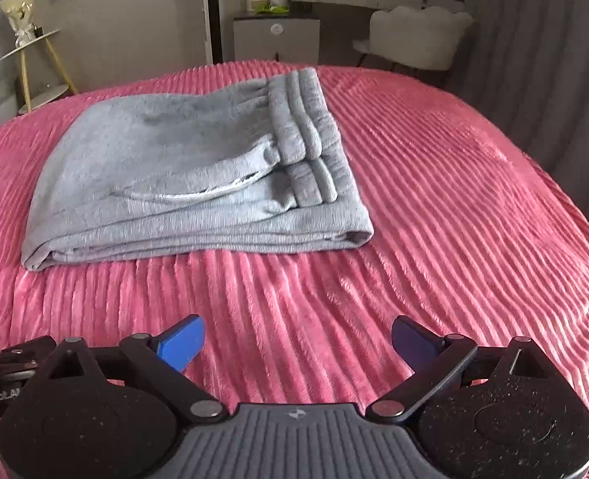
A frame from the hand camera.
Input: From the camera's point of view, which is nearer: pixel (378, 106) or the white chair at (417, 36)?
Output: pixel (378, 106)
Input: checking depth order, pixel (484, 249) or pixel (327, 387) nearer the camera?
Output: pixel (327, 387)
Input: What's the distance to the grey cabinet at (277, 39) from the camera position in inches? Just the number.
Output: 48.1
